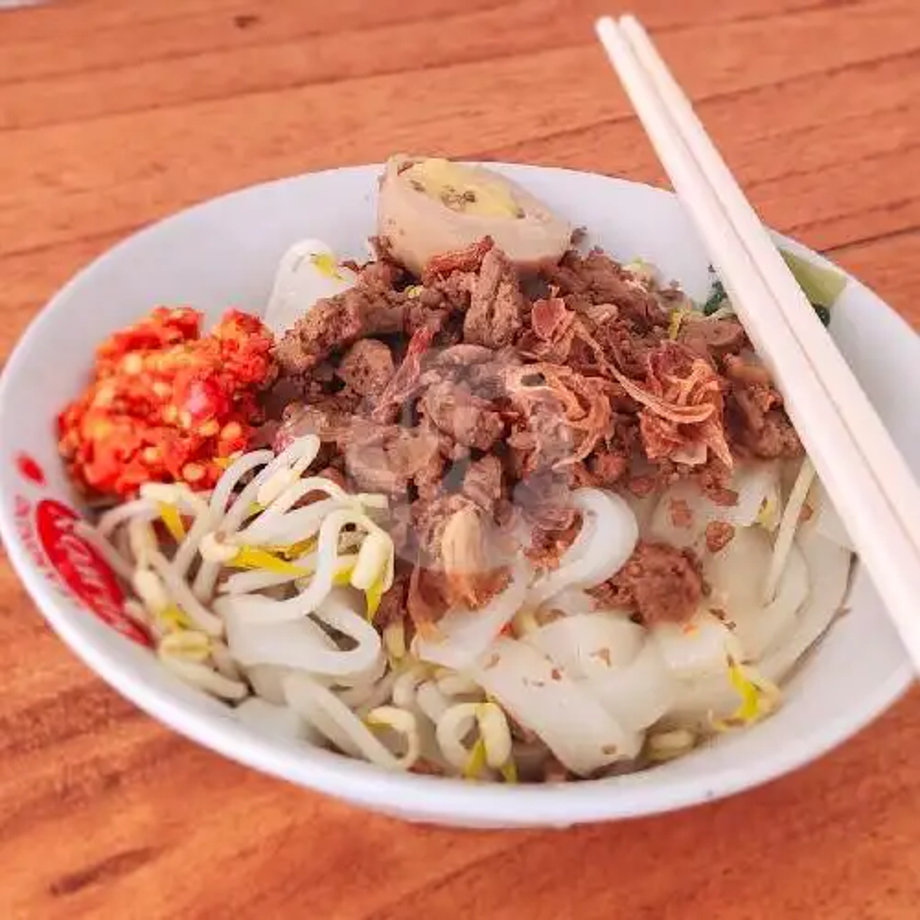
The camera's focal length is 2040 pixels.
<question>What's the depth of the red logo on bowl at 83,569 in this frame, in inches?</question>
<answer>approx. 16.5 in</answer>
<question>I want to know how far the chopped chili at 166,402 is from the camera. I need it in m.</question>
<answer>approx. 0.441 m</answer>
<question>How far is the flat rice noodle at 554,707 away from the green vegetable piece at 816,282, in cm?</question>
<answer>approx. 13.2 cm</answer>
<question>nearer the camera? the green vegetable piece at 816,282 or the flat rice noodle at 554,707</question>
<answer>the flat rice noodle</answer>
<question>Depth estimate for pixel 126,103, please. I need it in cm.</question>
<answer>approx. 63.4 cm</answer>
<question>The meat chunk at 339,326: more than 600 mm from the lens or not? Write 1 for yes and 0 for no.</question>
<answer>0</answer>
